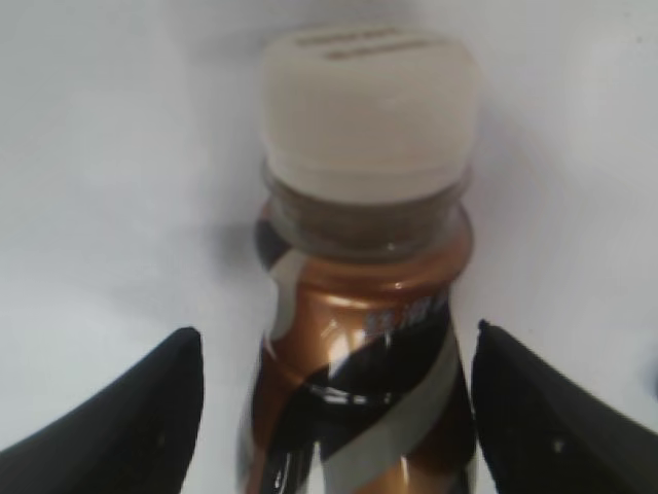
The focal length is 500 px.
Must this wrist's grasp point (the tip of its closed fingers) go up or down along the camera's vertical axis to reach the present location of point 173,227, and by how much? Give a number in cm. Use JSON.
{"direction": "up", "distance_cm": 3.2}

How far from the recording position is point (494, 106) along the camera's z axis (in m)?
0.106

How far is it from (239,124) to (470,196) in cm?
5.5

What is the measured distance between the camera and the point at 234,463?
17.9cm

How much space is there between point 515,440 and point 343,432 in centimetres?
3.4

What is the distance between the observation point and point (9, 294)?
0.131m

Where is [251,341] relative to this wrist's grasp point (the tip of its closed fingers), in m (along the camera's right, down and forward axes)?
(-0.025, 0.000, 0.023)

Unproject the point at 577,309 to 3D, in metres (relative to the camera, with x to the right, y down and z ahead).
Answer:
(0.068, 0.022, 0.140)

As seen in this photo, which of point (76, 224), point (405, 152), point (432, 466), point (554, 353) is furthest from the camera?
point (554, 353)

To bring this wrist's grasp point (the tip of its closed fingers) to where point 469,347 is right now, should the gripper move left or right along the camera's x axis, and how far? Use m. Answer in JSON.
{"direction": "right", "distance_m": 0.038}

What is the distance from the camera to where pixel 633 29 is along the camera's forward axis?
0.321 feet

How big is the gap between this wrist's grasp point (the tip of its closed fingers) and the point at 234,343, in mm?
37

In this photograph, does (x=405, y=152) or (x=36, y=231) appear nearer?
(x=405, y=152)

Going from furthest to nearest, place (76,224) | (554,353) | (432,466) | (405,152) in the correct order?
(554,353), (76,224), (432,466), (405,152)

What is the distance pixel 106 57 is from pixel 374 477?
94 mm

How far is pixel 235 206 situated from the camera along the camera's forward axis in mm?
118

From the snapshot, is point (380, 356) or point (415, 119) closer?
point (380, 356)

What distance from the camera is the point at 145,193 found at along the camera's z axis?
0.115 meters

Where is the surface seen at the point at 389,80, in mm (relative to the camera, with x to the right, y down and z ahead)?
(12, -29, 99)

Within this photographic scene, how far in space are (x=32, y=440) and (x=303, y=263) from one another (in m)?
0.047

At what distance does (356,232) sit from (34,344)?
0.375 feet

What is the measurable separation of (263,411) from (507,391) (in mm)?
48

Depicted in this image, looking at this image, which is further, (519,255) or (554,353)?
(554,353)

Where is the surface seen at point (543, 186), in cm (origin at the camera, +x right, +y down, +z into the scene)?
(4.9, -1.0, 11.7)

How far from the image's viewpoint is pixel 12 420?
0.161m

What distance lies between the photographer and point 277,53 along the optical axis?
3.86 inches

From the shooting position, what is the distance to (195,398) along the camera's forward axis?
11.3 cm
